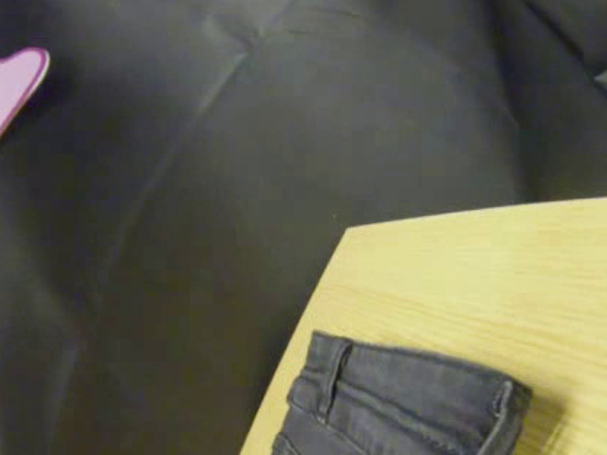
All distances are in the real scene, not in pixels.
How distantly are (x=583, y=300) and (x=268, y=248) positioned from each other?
1.165 feet

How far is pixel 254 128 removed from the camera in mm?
467

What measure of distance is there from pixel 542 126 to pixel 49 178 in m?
0.519

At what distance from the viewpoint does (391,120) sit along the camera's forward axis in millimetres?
466

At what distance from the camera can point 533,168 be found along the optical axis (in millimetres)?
460

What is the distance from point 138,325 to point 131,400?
0.084 meters

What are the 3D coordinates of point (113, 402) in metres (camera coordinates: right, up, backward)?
(-0.197, -0.175, -0.401)

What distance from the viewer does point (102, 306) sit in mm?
408

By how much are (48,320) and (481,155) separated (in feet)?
1.528

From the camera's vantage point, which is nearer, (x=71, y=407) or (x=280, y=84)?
(x=71, y=407)

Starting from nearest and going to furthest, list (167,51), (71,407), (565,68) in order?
1. (71,407)
2. (167,51)
3. (565,68)

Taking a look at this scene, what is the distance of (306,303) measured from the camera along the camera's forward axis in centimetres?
48.3

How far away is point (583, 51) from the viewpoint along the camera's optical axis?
1.634 feet

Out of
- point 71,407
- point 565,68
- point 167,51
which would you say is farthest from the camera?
point 565,68

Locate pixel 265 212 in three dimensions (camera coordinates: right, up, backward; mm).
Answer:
(-38, 18, -471)

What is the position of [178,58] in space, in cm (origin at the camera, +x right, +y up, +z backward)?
(-13.9, 20.6, -45.0)

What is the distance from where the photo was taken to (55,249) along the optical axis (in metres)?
0.395

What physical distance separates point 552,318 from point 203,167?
0.373 m

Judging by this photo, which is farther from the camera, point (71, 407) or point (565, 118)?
point (565, 118)

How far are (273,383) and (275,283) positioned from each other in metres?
0.117

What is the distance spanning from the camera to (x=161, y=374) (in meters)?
0.424

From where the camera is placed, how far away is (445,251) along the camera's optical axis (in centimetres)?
26.7

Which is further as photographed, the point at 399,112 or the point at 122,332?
the point at 399,112
